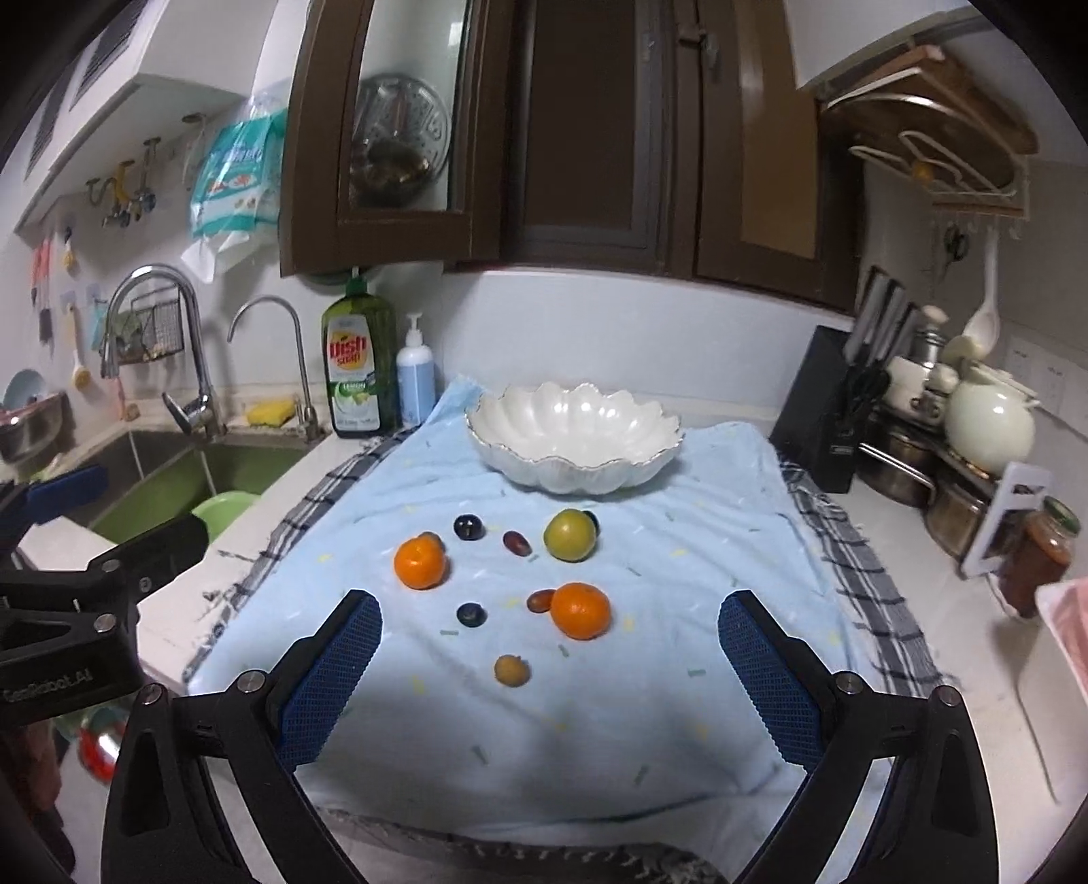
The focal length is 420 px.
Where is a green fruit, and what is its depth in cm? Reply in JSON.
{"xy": [569, 534], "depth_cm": 37.2}
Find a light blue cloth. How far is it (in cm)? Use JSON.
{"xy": [612, 713], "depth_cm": 23.9}
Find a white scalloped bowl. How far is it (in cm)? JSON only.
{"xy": [573, 435], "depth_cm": 63.2}
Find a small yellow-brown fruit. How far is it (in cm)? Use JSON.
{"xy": [511, 669], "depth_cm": 26.1}
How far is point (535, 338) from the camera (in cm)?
64.8
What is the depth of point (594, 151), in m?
0.62
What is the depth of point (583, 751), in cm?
21.4
